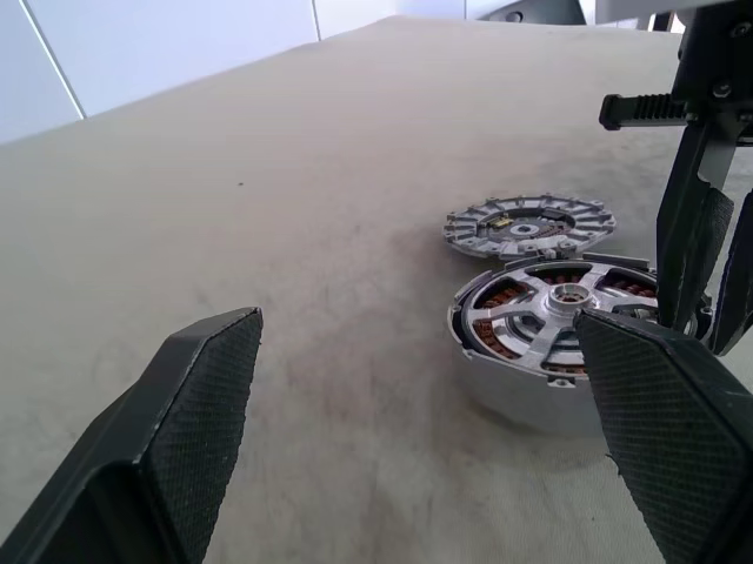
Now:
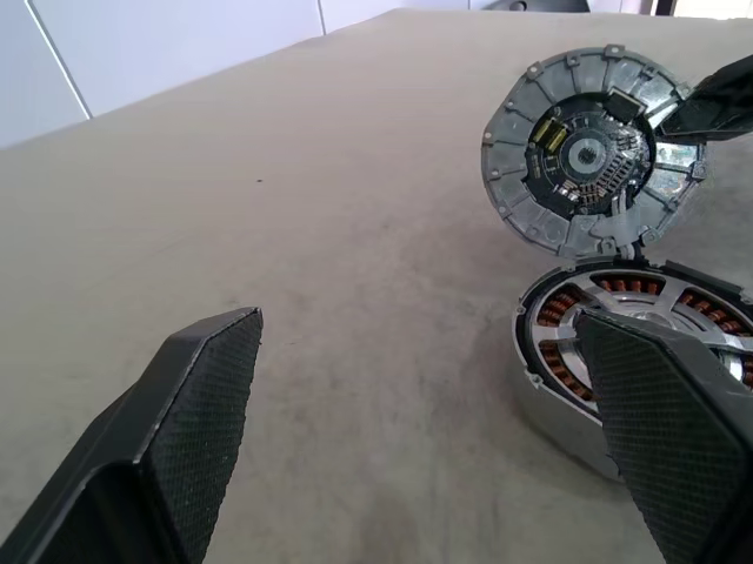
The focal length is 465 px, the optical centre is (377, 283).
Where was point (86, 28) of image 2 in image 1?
[82, 31]
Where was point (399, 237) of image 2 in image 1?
[365, 243]
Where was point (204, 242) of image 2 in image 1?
[179, 243]
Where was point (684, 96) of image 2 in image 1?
moved
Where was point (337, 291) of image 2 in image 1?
[299, 294]
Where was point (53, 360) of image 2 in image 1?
[24, 353]
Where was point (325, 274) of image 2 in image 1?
[290, 277]
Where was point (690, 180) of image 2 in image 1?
moved
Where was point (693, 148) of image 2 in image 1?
moved
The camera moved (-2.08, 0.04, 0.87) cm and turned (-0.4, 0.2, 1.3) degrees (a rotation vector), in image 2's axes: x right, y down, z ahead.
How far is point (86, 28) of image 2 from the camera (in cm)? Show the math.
In image 1: (82, 31)
Lens distortion: small
With the camera's turn undone = (82, 31) rotated by (0.4, -0.2, -1.3) degrees = (73, 33)
Parallax in x = 73 - 86 = -13 px
Pixels from centre = 73 - 377 = -304 px
Depth = (focal length × move right - pixels from centre × move ahead) / parallax = (465 × (-2.08) - (-304) × 0.87) / (-13) = (-967.2 - (-264.48)) / (-13) = -702.72 / (-13) = 54.1 cm
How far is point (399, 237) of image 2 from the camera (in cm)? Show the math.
In image 1: (365, 243)
Lens distortion: small
With the camera's turn undone = (365, 243) rotated by (0.4, -0.2, -1.3) degrees = (362, 240)
Parallax in x = 362 - 399 = -37 px
Pixels from centre = 362 - 377 = -15 px
Depth = (focal length × move right - pixels from centre × move ahead) / parallax = (465 × (-2.08) - (-15) × 0.87) / (-37) = (-967.2 - (-13.05)) / (-37) = -954.15 / (-37) = 25.8 cm
